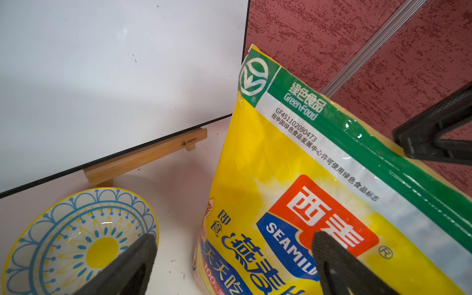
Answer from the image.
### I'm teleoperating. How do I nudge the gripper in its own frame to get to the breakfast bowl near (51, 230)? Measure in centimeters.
Left: 19.5 centimeters; down: 6.6 centimeters; forward: 5.6 centimeters.

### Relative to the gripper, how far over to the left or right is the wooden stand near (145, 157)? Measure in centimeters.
Left: 13.4 centimeters.

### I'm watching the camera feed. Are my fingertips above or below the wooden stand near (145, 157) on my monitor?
Below.

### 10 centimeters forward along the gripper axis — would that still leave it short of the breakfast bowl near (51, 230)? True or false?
False.

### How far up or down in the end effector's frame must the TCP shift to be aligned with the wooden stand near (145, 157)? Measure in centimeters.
Down: 4.0 centimeters.

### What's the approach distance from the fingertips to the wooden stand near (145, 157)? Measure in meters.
0.154 meters.

